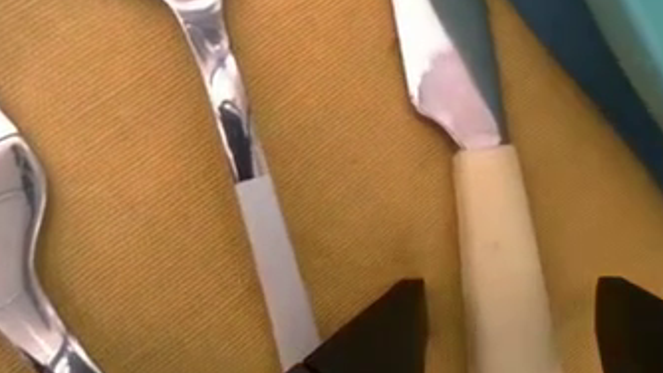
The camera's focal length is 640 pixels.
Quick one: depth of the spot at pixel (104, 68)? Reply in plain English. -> Roughly 9.4 centimetres from the viewpoint.
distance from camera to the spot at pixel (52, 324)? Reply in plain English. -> Around 9.5 centimetres.
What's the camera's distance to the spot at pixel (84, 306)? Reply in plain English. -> Somewhere near 9.5 centimetres.
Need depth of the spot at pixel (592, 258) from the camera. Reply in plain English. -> Roughly 10.4 centimetres.
